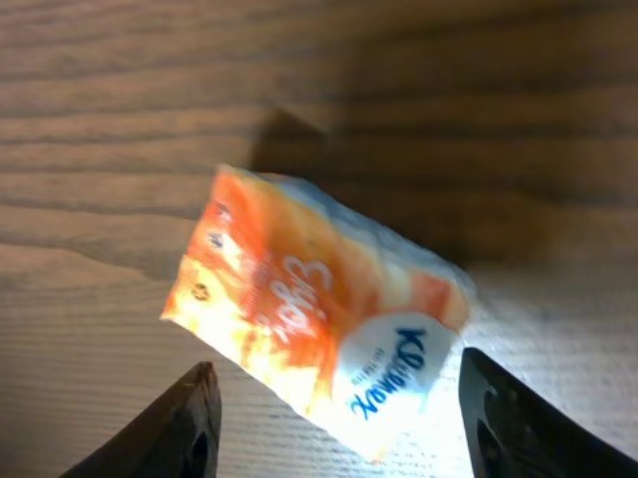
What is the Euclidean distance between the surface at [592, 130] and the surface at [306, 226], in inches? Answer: About 3.0 inches, straight-line.
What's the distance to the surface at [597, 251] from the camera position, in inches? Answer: It's roughly 4.4 inches from the lens.
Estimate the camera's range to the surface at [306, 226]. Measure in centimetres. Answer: Roughly 10.3 centimetres.
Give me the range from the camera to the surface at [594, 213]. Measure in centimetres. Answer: Roughly 10.9 centimetres from the viewpoint.
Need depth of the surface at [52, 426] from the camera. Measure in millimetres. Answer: I'd say 181 millimetres.
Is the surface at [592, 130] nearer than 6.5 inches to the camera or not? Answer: yes
